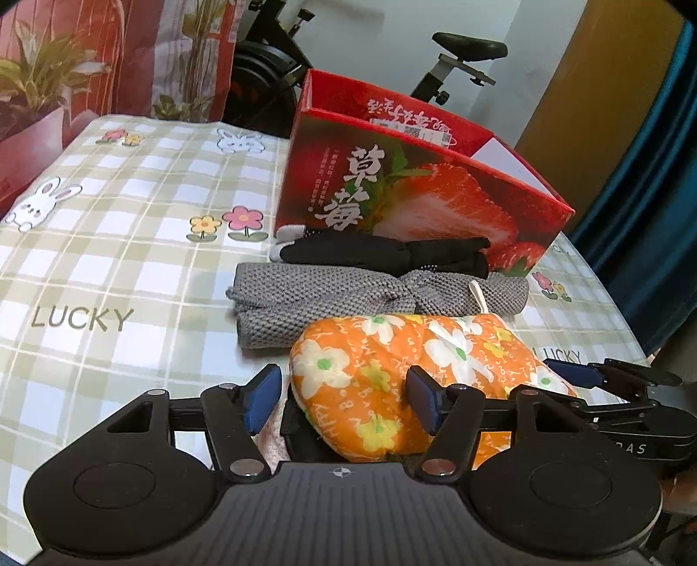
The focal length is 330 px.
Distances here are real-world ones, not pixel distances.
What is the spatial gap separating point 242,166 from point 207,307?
22.9 centimetres

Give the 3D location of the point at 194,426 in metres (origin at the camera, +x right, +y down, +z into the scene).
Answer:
(-0.046, 0.041, 0.087)

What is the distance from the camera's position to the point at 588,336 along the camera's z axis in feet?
1.20

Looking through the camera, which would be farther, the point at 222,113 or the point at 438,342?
the point at 222,113

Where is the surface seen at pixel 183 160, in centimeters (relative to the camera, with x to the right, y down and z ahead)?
(-20.4, -17.0, 35.5)

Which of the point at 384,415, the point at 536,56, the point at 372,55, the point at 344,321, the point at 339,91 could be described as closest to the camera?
the point at 384,415

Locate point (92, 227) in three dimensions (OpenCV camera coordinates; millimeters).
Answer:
(-243, -64, 242)

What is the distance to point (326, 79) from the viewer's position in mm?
379

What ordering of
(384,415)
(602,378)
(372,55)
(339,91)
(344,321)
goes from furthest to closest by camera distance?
(372,55)
(339,91)
(602,378)
(344,321)
(384,415)

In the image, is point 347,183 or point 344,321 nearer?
point 344,321

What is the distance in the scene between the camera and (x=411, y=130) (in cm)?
44.0

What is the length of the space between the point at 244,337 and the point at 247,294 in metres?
0.03

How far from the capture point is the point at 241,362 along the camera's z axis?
0.702 ft

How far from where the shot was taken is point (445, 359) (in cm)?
18.6

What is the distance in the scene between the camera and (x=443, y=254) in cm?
29.9

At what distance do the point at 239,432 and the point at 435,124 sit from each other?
49.2 cm

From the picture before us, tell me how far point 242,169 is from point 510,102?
985mm

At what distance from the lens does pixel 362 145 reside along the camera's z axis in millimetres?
241

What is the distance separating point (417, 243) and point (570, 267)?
1.311 ft

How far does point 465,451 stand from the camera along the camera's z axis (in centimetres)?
6.3

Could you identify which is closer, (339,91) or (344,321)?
(344,321)

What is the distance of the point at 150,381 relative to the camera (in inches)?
7.14

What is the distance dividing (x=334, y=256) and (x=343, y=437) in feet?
0.55
